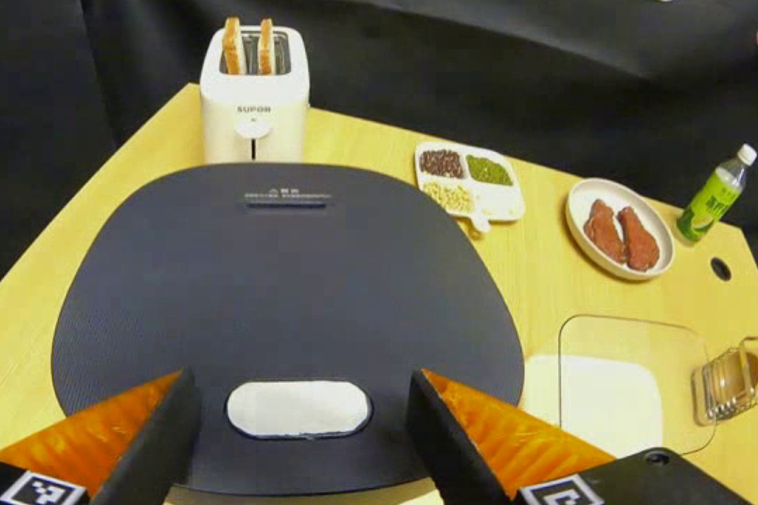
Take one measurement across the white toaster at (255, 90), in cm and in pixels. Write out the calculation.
Actual span: about 11.0 cm
Edges: (200, 90), (310, 90)
Span in the image = 310 - 200 = 110 px
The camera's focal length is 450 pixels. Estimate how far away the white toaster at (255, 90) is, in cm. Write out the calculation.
Distance from the camera = focal length * actual span / span in the image = 450 * 11.0 / 110 = 45.0 cm
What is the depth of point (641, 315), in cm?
42.9
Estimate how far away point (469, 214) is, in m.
0.526
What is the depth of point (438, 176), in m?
0.580
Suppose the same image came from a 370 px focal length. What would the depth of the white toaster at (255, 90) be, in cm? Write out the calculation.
Distance from the camera = focal length * actual span / span in the image = 370 * 11.0 / 110 = 37.0 cm
